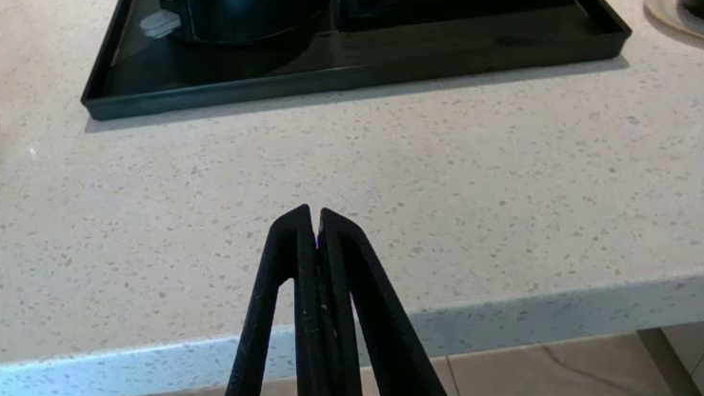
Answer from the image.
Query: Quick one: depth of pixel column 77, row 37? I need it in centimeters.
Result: Roughly 51.4 centimeters.
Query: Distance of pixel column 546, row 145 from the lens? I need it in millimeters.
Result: Roughly 379 millimeters.
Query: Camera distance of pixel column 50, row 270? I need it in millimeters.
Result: Roughly 316 millimeters.
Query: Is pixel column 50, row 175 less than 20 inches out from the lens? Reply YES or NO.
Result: YES.
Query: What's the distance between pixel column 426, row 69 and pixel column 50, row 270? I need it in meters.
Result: Roughly 0.269 meters.
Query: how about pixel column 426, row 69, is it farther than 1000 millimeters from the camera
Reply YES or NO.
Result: NO.
